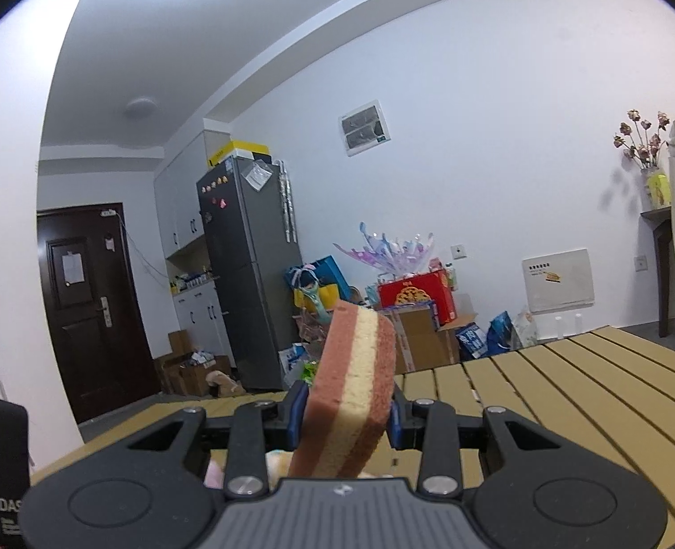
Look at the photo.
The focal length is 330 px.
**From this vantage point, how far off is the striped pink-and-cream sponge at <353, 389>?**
10.9 cm

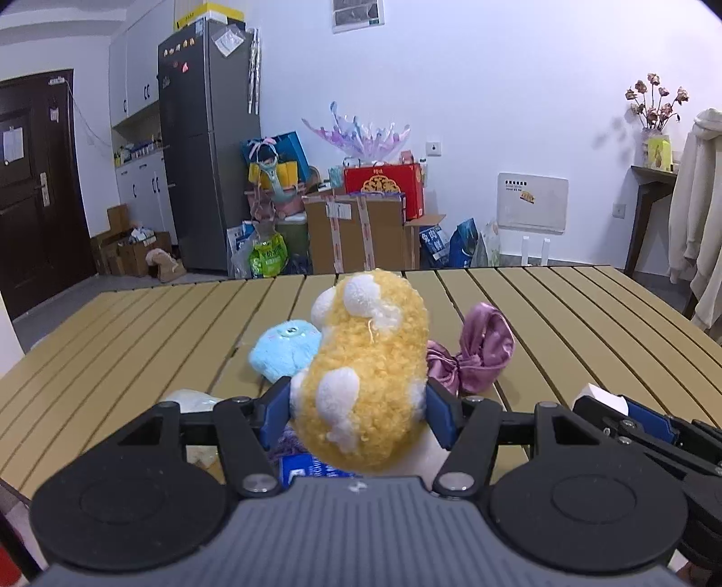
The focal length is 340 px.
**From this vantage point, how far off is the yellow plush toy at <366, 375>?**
12.7 cm

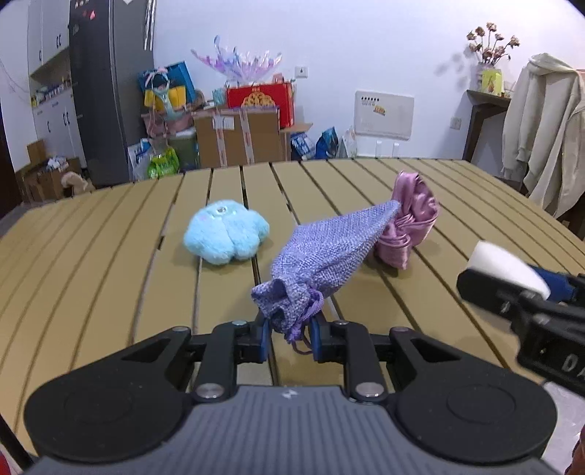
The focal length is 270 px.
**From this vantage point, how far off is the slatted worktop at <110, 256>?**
29.4 cm

